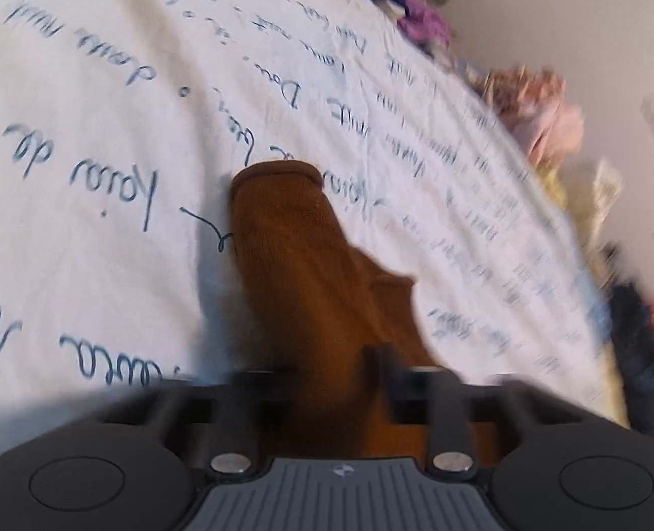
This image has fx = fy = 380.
sensor-to-point at [244, 197] distance: 14.5 centimeters
range delta the point at [604, 10] minus the point at [36, 418]: 115.7 centimeters
less depth (the point at [612, 225] vs the point at [619, 89]): the point at [619, 89]
the point at [281, 507] depth estimate: 5.1 centimeters
